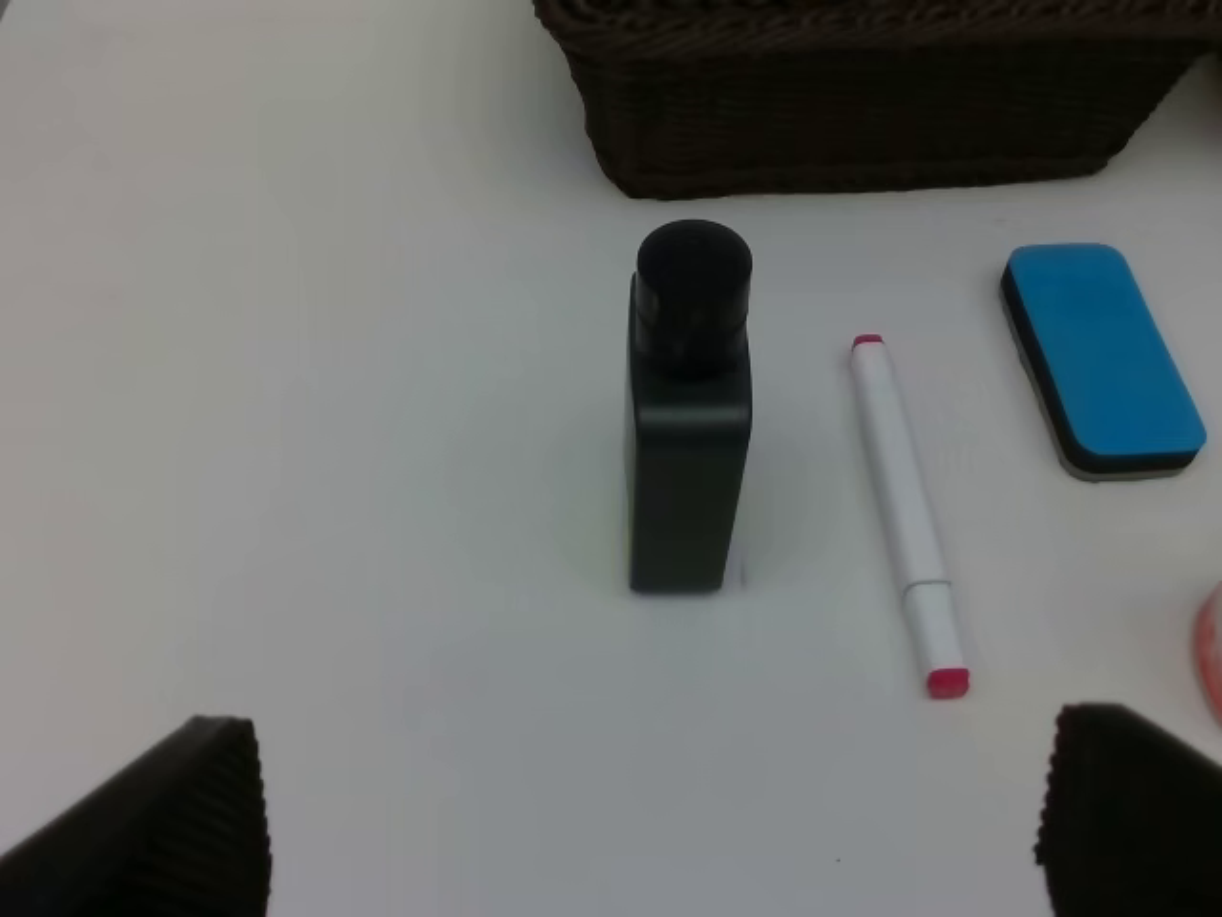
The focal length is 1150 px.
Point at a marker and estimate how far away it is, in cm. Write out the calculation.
Pixel: (905, 509)
Opposite edges: (884, 523), (930, 512)
Apparent size = √((930 - 884)² + (523 - 512)²) = 47 px
Real size ≈ 1.7 cm
Distance = focal length · real size / apparent size = 1150 · 1.7 / 47 = 41.6 cm
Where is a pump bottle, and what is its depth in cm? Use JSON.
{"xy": [688, 430], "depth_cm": 33.2}
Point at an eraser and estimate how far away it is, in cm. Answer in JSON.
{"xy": [1100, 354], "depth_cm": 46.2}
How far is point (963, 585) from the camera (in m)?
0.42
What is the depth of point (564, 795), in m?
0.37
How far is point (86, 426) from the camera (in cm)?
44.8
